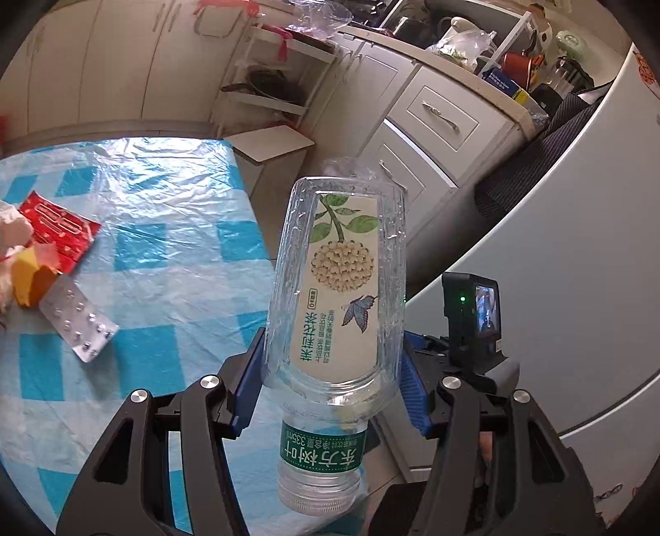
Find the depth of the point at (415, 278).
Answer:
~92.2 centimetres
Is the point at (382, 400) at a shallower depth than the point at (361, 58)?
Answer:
yes
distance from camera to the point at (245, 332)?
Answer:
~20.1 centimetres
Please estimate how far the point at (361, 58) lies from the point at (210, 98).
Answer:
~71.9 centimetres
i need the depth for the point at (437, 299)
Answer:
~44.3 centimetres
